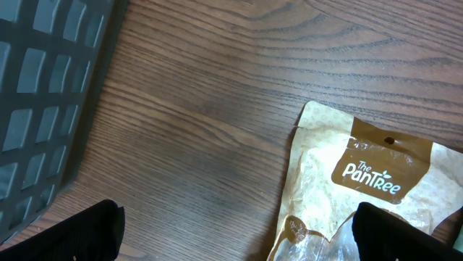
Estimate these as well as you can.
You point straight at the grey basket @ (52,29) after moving 10.8 centimeters to the left and 6.6 centimeters up.
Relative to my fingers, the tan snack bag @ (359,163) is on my right.
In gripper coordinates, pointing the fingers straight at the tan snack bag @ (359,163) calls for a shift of 11.1 centimeters to the right and 4.3 centimeters down.
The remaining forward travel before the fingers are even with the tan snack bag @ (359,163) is 10.1 centimeters.
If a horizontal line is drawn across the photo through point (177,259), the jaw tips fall above it.
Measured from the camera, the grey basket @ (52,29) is 14.0 centimeters away.
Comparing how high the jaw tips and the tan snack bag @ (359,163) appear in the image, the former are lower.
